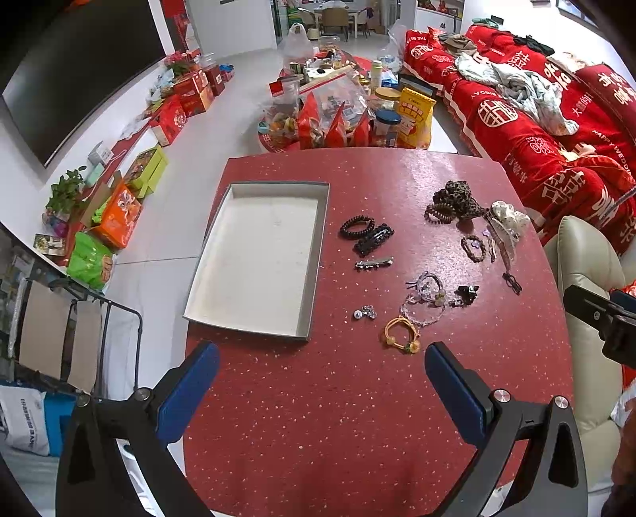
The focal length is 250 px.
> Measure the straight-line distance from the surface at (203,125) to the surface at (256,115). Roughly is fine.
509 mm
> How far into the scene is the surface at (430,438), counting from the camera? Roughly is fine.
275 mm
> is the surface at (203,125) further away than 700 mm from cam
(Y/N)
Y
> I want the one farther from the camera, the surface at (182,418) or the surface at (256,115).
The surface at (256,115)
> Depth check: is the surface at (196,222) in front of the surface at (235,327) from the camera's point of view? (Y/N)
N
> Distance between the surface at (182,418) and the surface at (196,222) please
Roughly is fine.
1333 mm
